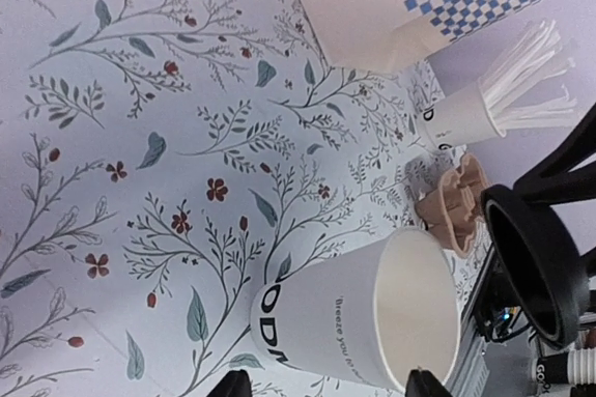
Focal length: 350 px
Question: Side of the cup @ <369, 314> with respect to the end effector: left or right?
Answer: right

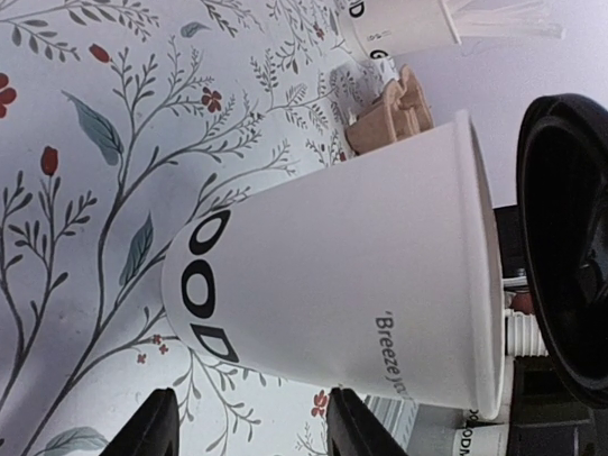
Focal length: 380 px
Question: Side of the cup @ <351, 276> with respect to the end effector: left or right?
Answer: right

